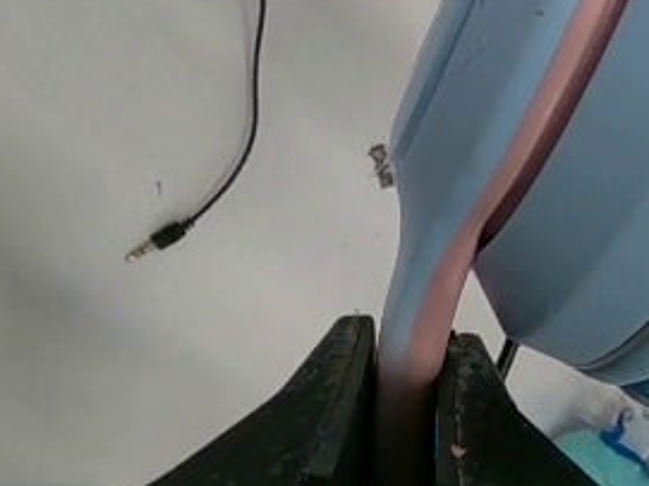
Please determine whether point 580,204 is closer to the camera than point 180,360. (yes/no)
yes
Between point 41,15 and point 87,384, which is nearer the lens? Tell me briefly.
Between point 41,15 and point 87,384, the nearer to the camera turns out to be point 41,15.
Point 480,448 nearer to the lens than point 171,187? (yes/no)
yes
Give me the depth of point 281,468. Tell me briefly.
The z-distance from the camera to point 281,468 is 3.6 in.
